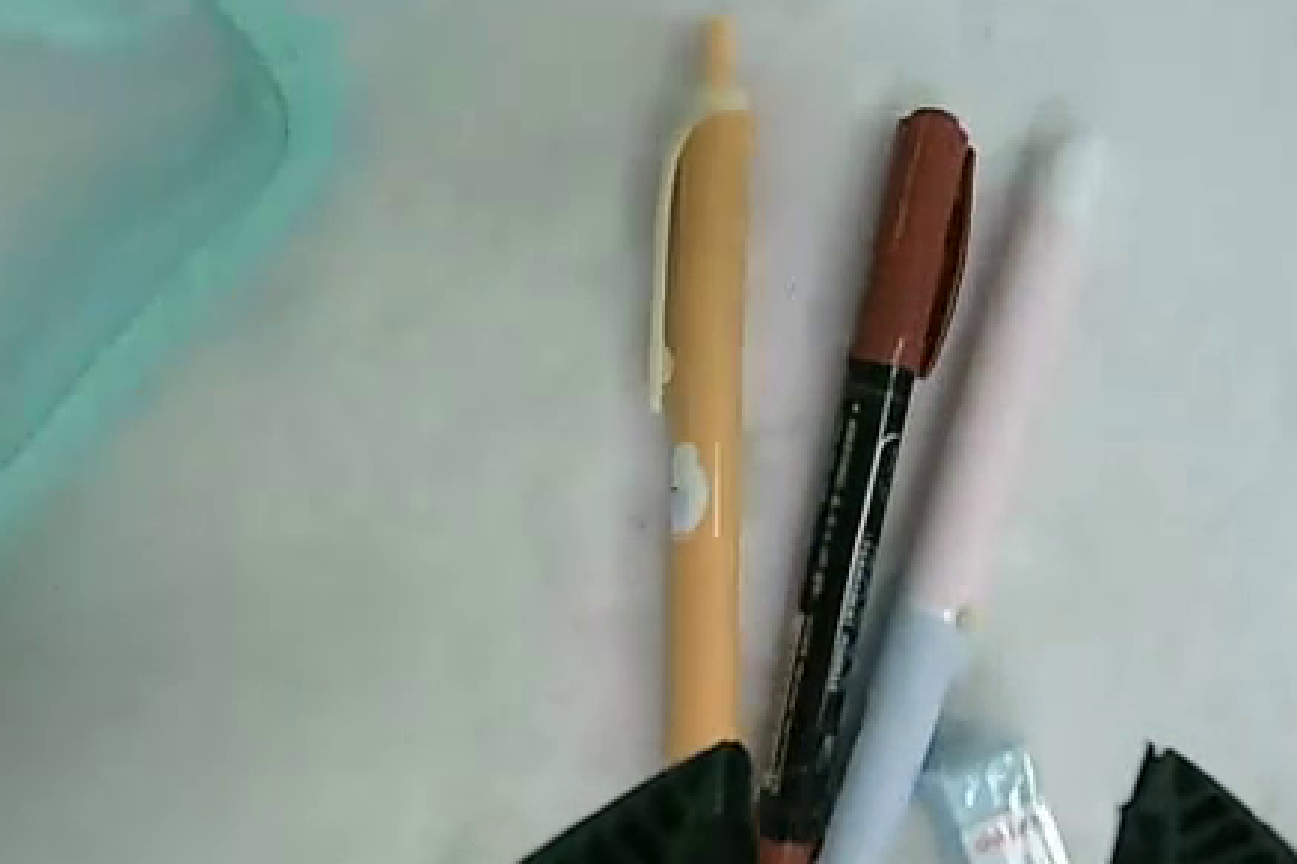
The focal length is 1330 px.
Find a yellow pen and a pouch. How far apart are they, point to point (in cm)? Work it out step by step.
Yellow pen: pixel (704, 437), depth ≈ 20.7 cm
Pouch: pixel (259, 167), depth ≈ 20.2 cm
Gap across the image ≈ 7.8 cm
Depth gap = 20.7 - 20.2 = 0.5 cm
Total distance = √(gap across the image² + depth gap²) = √(7.8² + 0.5²) = 7.8 cm
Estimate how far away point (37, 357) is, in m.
0.199
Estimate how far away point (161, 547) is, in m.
0.202
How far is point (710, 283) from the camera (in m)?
0.207
